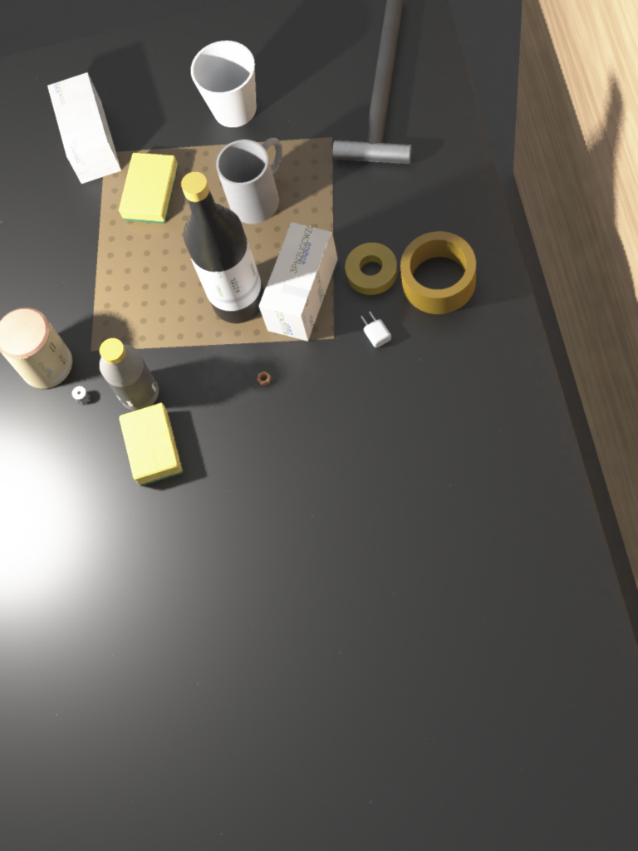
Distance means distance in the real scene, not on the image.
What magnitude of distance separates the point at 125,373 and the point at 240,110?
1.509 feet

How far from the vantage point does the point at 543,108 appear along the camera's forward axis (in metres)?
2.116

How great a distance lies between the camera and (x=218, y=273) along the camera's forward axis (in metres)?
1.605

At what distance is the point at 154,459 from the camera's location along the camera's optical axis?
1.647 m

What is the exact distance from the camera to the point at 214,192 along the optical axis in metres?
1.821

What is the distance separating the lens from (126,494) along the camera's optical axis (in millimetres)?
1668

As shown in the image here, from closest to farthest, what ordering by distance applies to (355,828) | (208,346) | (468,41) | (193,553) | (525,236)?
(355,828)
(193,553)
(208,346)
(525,236)
(468,41)

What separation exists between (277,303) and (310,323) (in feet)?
0.223

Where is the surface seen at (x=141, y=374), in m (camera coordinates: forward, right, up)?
(1.636, -0.231, 0.067)

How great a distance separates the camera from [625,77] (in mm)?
1560

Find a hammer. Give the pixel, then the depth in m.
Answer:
(380, 102), 1.815 m

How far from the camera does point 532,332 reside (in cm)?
168.5

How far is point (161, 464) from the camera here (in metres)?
1.643

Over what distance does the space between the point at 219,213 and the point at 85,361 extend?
1.110 ft

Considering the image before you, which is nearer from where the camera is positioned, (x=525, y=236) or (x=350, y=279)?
(x=350, y=279)

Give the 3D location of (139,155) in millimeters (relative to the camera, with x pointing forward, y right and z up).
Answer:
(1826, -260, 392)

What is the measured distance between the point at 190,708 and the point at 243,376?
0.449 metres

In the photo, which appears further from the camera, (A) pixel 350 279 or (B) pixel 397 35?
(B) pixel 397 35
